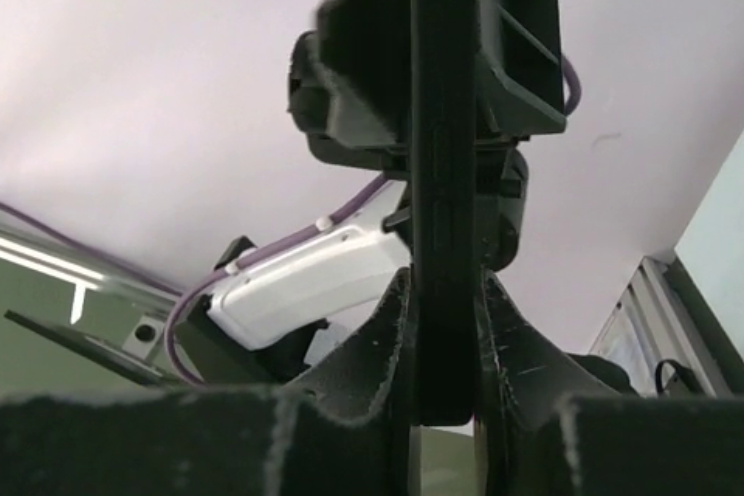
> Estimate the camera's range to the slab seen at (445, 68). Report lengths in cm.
Approximately 10.9 cm.
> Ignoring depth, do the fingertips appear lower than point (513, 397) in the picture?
No.
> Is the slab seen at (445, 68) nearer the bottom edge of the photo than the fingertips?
No.
